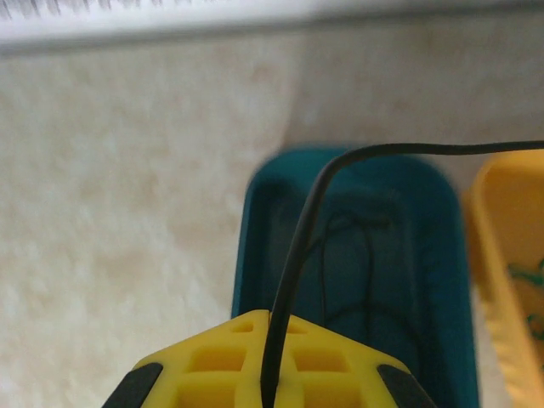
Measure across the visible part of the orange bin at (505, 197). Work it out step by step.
Physical size ≈ 17.5 cm
Edges: (504, 154), (504, 378)
Size in the image = 378 - 154 = 224 px
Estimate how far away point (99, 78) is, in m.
0.392
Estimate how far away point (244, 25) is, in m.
0.407
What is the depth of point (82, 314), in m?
0.307
